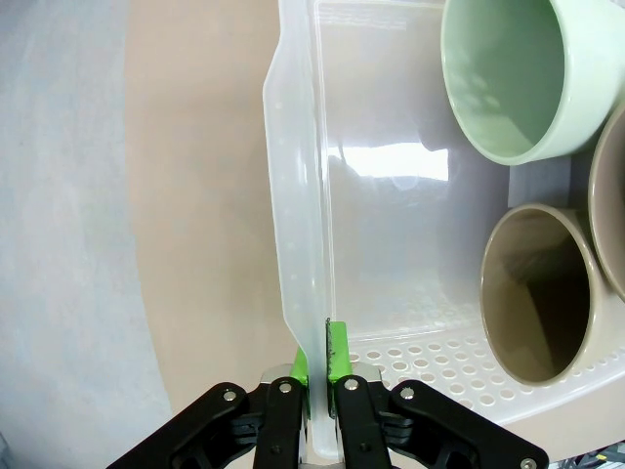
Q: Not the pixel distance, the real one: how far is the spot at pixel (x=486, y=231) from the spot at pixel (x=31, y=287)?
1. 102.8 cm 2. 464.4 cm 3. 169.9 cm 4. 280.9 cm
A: 3.
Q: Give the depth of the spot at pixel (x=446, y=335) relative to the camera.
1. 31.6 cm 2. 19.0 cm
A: 2.
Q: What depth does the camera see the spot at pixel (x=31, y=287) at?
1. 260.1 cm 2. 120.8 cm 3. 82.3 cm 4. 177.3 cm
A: 2.
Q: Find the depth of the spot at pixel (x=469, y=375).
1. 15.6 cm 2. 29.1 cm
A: 1.
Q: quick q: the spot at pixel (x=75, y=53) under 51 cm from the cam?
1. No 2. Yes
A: 1.
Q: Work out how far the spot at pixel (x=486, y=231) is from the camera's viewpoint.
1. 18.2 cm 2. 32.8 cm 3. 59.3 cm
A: 1.
